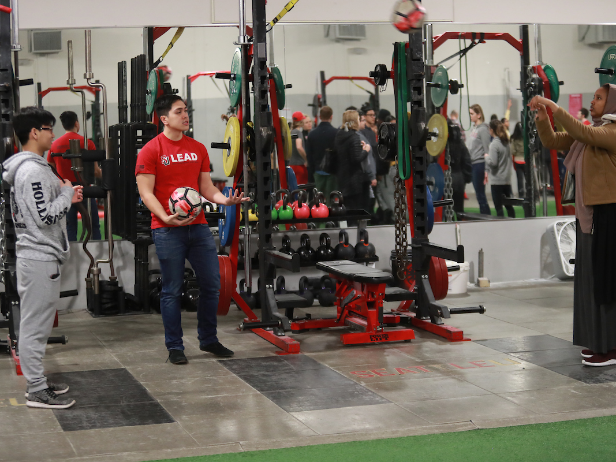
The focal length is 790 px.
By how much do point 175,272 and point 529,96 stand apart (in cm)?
472

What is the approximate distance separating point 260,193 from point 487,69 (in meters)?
3.61

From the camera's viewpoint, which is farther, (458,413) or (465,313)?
(465,313)

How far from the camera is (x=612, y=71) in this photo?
6.66 meters

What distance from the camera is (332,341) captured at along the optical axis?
548 centimetres

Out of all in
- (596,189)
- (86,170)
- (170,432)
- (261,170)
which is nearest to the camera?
(170,432)

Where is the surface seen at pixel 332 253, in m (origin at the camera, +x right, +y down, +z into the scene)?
(0.22, 0.19, 6.89)

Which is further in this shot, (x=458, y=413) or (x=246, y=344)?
(x=246, y=344)

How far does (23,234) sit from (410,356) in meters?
2.48

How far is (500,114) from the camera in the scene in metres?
8.11

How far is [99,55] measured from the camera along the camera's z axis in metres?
6.95

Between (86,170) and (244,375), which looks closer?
(244,375)

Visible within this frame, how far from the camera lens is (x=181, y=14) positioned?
23.3 feet

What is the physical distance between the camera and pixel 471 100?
8.04 m

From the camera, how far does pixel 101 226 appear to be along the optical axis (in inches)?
276

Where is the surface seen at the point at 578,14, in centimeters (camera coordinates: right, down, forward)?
(277, -222, 804)

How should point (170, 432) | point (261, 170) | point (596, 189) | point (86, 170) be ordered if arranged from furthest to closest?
1. point (86, 170)
2. point (261, 170)
3. point (596, 189)
4. point (170, 432)

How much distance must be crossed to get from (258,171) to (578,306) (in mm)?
2253

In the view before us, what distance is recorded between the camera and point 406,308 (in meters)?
6.12

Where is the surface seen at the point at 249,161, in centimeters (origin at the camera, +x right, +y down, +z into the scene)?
(-42, -50, 570)

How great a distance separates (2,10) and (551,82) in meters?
5.24

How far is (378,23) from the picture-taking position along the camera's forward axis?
296 inches

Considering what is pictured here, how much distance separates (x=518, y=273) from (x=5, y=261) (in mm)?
5002
